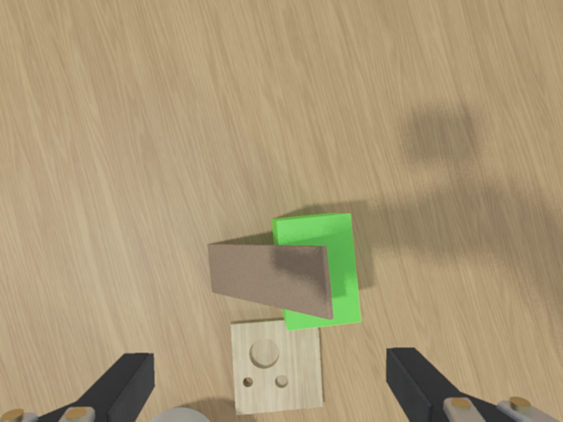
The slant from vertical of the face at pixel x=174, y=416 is 4°.
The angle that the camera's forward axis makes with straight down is 4°.
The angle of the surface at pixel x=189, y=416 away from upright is 4°.
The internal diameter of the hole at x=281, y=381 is 0.5 in.
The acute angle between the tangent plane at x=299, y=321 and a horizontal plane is 0°.
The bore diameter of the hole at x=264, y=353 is 1.2 in.
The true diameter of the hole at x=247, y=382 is 0.4 in.
